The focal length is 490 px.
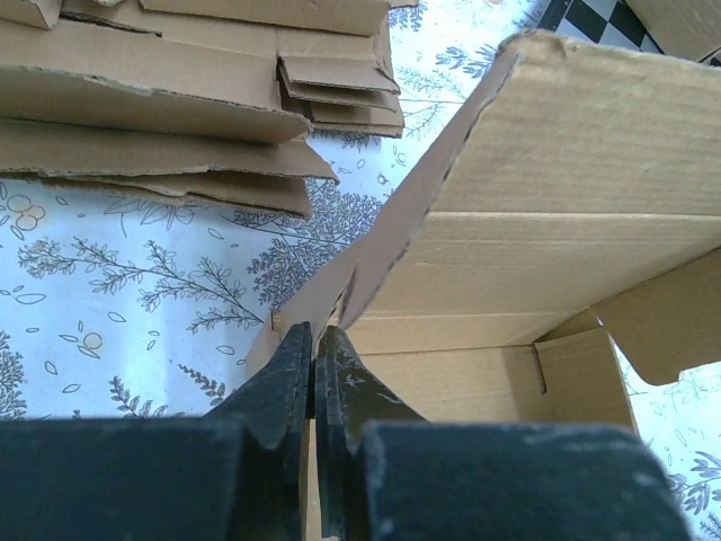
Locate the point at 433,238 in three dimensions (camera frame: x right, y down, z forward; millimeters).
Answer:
(21, -9, 145)

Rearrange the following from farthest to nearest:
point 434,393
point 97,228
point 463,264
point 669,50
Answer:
point 669,50 > point 434,393 > point 97,228 > point 463,264

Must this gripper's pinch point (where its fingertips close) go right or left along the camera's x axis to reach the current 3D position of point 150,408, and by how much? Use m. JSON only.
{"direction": "left", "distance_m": 0.080}

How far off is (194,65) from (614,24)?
1.171 ft

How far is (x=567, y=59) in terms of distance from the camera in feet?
0.302

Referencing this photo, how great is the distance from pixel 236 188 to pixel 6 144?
91 mm

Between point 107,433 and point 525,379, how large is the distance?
0.283 meters

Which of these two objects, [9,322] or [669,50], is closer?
[9,322]

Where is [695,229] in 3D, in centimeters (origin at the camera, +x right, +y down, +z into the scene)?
(11.7, -1.4, 17.7)

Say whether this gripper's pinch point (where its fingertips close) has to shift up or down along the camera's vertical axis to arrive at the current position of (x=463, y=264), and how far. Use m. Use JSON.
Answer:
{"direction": "up", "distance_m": 0.022}

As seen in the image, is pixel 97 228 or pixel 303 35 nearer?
pixel 97 228

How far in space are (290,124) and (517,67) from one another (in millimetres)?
120

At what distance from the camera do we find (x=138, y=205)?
0.231m

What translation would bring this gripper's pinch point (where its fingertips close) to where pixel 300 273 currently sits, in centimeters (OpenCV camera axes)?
(-2.0, -1.9, 10.6)

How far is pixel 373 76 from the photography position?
24.9cm

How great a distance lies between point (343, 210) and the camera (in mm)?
278

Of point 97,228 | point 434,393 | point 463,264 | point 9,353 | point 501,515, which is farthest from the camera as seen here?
point 434,393

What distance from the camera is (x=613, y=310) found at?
0.235 m

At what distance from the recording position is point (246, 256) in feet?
0.806

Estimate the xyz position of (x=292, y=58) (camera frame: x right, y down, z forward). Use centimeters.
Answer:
(-3.8, -11.7, 26.4)

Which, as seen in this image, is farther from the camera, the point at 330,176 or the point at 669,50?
the point at 669,50

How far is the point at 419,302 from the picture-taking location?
0.193m

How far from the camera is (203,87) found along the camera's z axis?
0.233 meters

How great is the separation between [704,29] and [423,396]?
38.0 cm

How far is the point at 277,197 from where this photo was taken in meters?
0.225

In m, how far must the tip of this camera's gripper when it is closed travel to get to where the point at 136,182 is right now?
0.107
